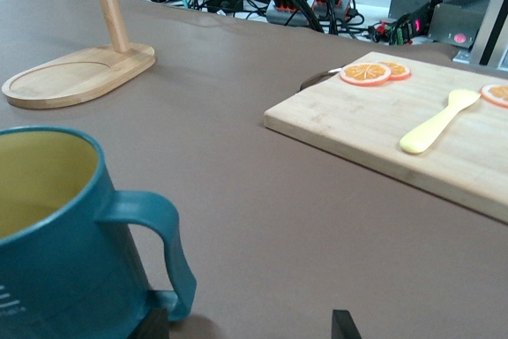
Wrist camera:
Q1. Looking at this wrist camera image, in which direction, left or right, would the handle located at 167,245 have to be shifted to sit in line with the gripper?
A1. right

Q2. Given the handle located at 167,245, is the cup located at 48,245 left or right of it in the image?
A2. left

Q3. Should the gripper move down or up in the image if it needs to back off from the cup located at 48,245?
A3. down

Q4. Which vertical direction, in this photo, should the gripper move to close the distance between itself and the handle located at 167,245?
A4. up

